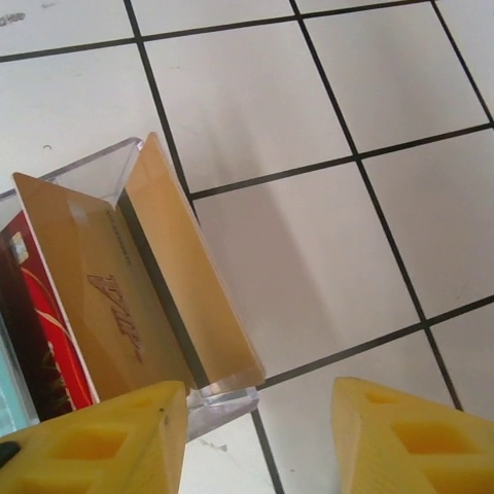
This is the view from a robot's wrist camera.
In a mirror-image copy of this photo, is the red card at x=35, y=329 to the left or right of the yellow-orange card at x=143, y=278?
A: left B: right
B
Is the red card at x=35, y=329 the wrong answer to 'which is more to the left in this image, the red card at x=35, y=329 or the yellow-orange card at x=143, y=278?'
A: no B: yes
A
